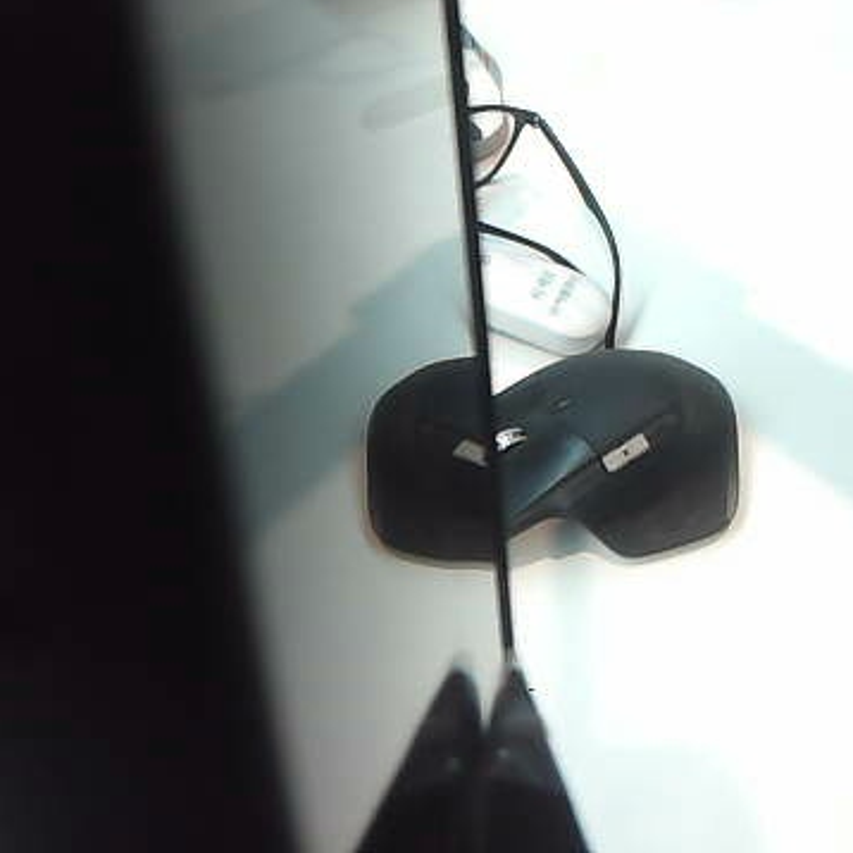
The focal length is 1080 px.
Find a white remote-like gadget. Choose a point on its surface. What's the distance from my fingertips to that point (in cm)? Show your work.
Where the fingertips would meet: pixel (443, 717), depth: about 9.5 cm
White remote-like gadget: pixel (542, 303), depth: about 45.0 cm
Forward = object depth - fingertip depth = 45.0 - 9.5 = 35.5 cm
Right of the fingertips: about 0.6 cm
Down from the fingertips: about -3.0 cm
Total distance = sqrt(forward^2 + right^2 + down^2) = sqrt(35.5^2 + 0.6^2 + (-3.0)^2) = 35.6 cm
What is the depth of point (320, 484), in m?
0.386
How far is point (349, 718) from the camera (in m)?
0.332
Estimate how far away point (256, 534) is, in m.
0.370
